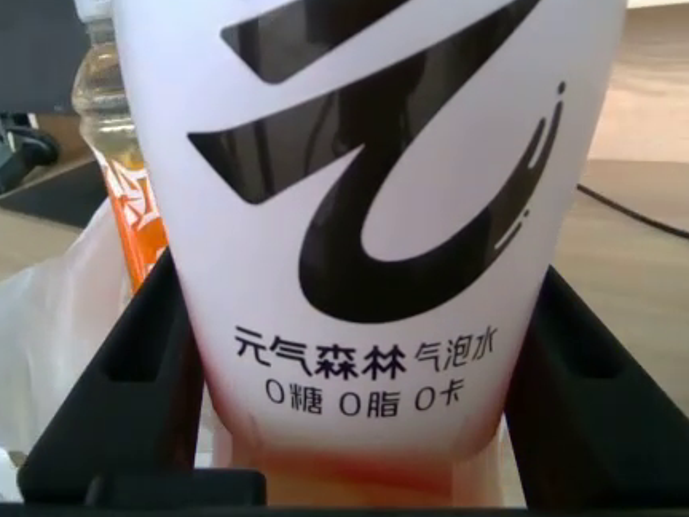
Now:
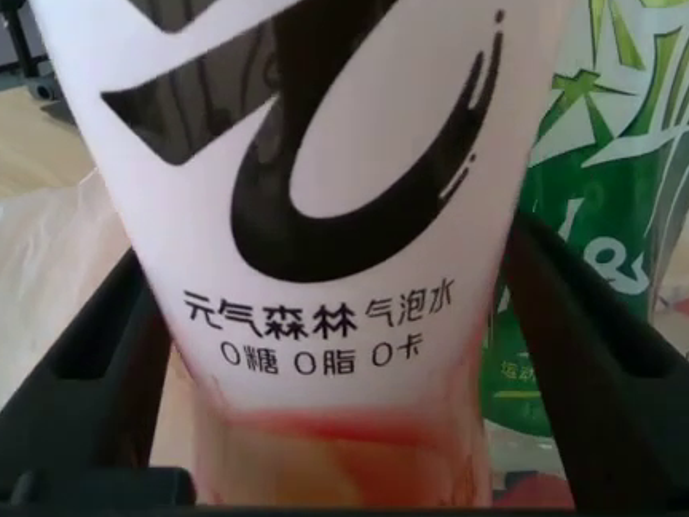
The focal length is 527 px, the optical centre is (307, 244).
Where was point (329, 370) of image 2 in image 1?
moved
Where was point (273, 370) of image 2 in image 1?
moved
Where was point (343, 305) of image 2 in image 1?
moved
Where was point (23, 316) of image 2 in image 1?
[32, 343]
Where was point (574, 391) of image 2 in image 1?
on the gripper
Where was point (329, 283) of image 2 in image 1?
moved
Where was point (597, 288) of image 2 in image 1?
on the gripper
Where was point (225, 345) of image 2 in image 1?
moved
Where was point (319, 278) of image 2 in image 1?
moved
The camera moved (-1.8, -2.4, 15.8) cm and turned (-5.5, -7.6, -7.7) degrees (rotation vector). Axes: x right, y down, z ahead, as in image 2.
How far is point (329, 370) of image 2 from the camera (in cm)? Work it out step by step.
In image 1: it moved, so can't triangulate
Estimated depth ≈ 7.4 cm
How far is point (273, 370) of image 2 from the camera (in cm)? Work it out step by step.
In image 1: it moved, so can't triangulate
Estimated depth ≈ 7.5 cm
